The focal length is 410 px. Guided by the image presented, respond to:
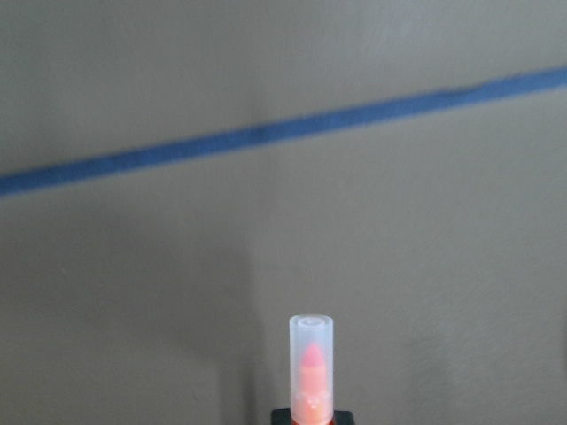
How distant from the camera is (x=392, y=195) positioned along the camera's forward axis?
8.09 inches

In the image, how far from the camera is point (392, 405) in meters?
0.206

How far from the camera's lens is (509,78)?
0.206 m

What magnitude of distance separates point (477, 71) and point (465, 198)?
64 mm

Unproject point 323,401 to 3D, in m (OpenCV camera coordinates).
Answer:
(0.014, 0.066, 0.147)

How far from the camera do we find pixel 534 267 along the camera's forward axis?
209mm

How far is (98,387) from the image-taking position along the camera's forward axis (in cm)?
20.1

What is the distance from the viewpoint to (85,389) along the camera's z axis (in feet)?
0.657

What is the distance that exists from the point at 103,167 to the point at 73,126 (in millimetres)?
24

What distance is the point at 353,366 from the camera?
0.205 metres

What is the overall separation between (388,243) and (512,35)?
0.121 metres

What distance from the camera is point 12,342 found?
0.652 feet

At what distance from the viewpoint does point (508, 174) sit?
0.681 feet

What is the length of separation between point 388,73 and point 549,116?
0.085 metres

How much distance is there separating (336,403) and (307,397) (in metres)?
0.069

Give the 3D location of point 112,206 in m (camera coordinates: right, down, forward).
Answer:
(-0.083, -0.004, 0.200)

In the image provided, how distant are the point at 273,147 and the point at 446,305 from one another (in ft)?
0.384

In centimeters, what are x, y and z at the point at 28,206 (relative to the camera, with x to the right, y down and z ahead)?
(-12.3, -0.4, 19.9)
